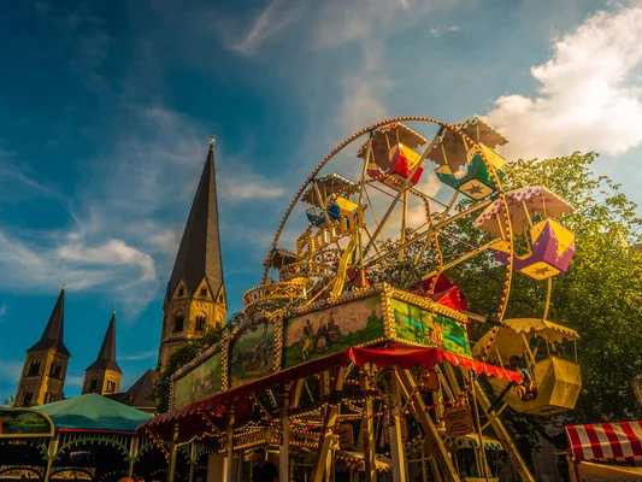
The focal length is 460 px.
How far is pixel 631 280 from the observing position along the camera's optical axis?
61.1 feet

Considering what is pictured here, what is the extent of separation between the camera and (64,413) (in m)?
20.3

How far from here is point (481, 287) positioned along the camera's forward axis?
21.2 metres

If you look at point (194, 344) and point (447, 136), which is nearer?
point (447, 136)

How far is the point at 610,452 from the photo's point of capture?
10490mm

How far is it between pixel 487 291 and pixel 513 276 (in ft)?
4.23

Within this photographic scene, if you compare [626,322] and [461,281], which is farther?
[461,281]

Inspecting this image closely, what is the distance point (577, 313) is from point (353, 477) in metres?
11.9

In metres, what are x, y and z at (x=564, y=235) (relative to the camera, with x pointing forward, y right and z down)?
(11.62, 6.15, -0.14)

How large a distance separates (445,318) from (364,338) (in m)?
2.40

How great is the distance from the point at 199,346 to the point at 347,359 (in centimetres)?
3198

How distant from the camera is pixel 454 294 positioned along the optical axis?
13.5 metres

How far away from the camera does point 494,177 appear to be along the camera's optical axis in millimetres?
12207

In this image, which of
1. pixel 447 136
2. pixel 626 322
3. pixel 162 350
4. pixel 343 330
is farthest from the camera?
pixel 162 350

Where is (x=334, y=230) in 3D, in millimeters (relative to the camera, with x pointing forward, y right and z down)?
(14455, 419, -323)

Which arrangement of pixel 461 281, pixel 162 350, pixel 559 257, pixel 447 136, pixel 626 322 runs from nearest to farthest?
pixel 559 257 < pixel 447 136 < pixel 626 322 < pixel 461 281 < pixel 162 350

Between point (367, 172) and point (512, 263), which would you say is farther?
point (367, 172)

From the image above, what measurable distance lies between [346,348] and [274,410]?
7.00 metres

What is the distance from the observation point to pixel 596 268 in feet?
61.0

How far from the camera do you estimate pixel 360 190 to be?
46.2 feet

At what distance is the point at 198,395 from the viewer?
1388 centimetres

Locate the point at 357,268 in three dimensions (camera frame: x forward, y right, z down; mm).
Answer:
(14585, 1154, 868)

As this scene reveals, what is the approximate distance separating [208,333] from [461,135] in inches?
1179
